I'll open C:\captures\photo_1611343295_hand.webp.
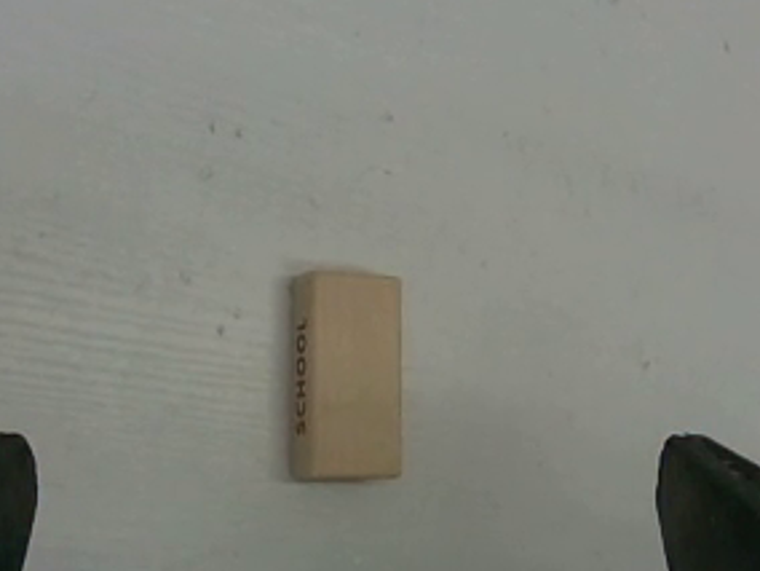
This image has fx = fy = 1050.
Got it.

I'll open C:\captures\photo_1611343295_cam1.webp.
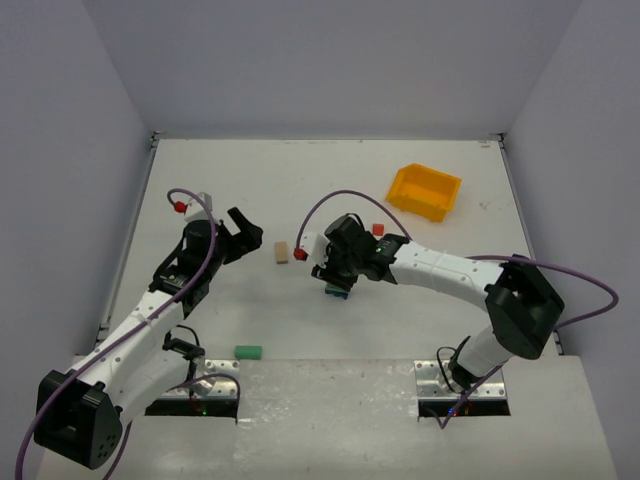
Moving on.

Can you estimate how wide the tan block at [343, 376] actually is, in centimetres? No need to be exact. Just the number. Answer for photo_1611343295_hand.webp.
3

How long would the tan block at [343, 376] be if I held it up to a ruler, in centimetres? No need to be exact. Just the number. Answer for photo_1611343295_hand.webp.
6

